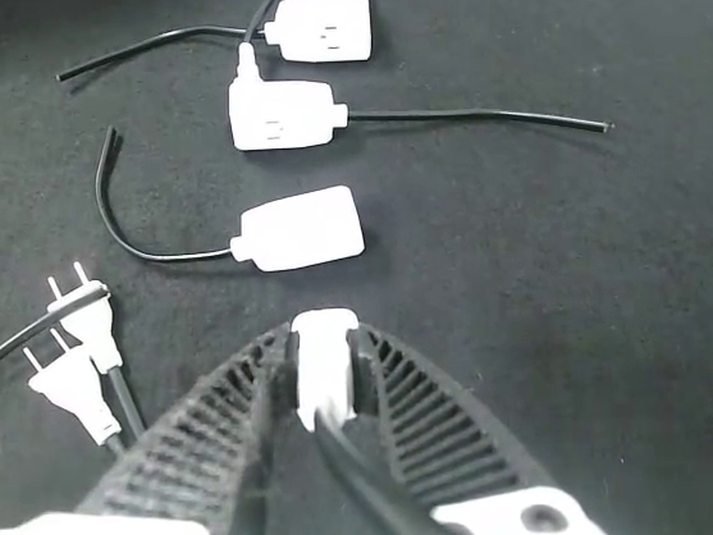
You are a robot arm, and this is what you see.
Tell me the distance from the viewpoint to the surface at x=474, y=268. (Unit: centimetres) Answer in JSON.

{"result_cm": 24.9}

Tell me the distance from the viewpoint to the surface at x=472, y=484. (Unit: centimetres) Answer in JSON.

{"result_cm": 8.7}

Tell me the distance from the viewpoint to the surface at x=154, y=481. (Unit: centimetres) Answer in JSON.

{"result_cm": 8.9}

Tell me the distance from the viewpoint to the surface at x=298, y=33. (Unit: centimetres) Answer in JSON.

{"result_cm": 29.1}

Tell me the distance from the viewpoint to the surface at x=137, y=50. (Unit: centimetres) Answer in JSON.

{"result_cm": 31.7}

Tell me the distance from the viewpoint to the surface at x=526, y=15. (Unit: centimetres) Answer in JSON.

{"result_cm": 30.6}

